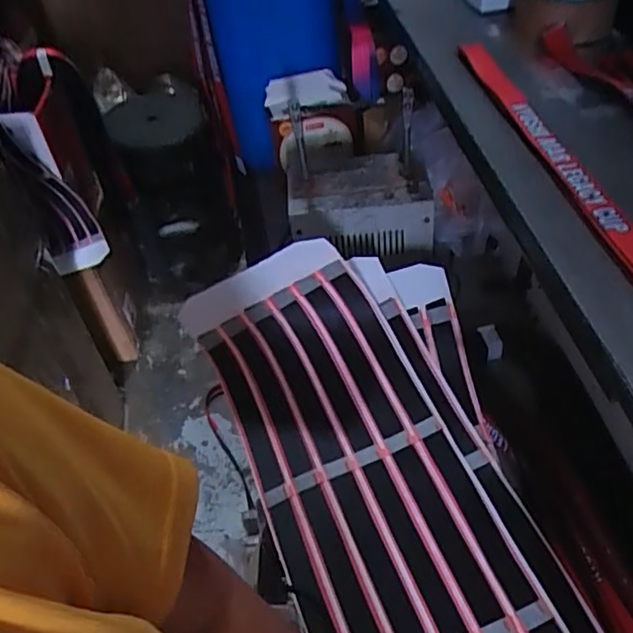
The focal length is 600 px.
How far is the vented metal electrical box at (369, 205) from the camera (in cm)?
77.8
